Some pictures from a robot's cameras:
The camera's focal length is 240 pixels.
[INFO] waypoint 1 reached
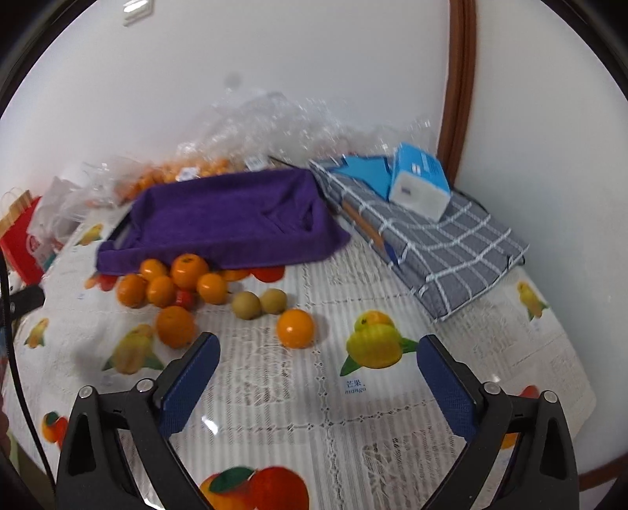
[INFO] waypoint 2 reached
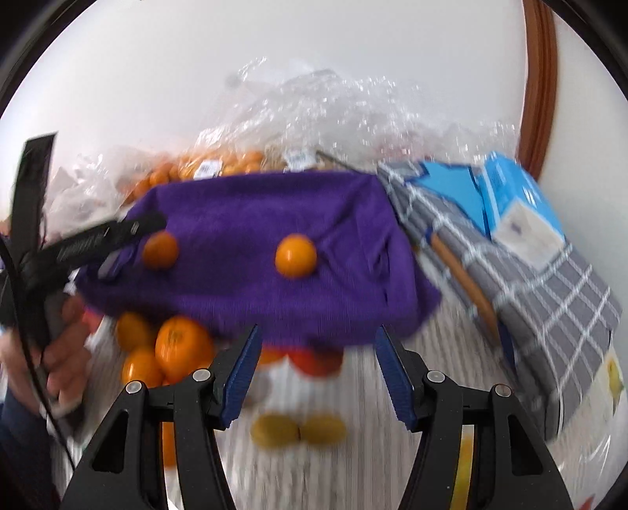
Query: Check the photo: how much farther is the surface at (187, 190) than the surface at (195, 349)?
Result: Estimated 16.5 centimetres.
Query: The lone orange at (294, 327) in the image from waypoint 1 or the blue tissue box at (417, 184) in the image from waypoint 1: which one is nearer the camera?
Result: The lone orange is the nearer one.
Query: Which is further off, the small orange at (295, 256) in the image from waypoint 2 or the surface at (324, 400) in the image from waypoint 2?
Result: My answer is the small orange at (295, 256) in the image from waypoint 2.
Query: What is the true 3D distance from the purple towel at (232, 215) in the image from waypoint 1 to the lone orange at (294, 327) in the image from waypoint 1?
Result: Somewhere around 23.2 centimetres.
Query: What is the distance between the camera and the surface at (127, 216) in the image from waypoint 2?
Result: The depth is 24.2 centimetres.
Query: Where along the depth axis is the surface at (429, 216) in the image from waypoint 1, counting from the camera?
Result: 33.8 centimetres.
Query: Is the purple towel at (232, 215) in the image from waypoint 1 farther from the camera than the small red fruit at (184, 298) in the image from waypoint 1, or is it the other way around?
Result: I'd go with the purple towel.
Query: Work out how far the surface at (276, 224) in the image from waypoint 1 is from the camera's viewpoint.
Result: The camera is 32.6 centimetres from the surface at (276, 224) in the image from waypoint 1.
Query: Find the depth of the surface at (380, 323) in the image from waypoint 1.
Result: Roughly 22.6 centimetres from the viewpoint.
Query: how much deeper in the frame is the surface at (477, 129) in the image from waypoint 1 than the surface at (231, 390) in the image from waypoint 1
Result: 26.3 centimetres behind.
